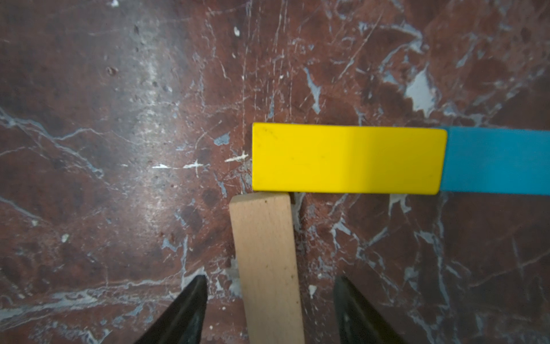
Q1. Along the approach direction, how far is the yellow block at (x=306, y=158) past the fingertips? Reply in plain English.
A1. 2.1 centimeters forward.

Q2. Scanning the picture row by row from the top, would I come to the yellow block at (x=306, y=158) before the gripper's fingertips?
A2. Yes.

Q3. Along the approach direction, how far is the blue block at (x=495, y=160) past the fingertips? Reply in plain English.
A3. 2.4 centimeters forward.

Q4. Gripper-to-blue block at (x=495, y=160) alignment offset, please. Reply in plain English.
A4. Slide 10.8 centimeters right and 5.1 centimeters up.

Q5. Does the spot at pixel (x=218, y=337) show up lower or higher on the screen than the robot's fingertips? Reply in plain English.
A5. The spot at pixel (x=218, y=337) is lower in the image.

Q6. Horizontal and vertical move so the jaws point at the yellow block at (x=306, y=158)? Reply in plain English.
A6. Shift 1.7 centimeters right and 5.3 centimeters up.

